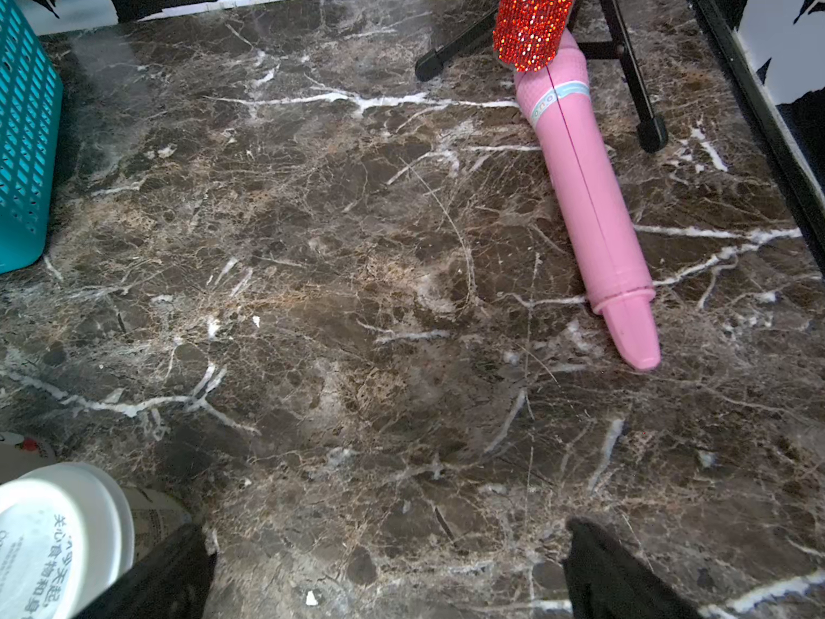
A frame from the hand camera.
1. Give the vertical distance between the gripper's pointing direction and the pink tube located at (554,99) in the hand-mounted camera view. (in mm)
up: 109 millimetres
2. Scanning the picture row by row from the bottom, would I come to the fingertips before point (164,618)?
no
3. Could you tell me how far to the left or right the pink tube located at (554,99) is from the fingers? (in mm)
right: 112 millimetres
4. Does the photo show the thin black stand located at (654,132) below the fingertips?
no
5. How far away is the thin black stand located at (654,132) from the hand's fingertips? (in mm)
301 millimetres
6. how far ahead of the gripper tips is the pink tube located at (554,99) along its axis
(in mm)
217 millimetres
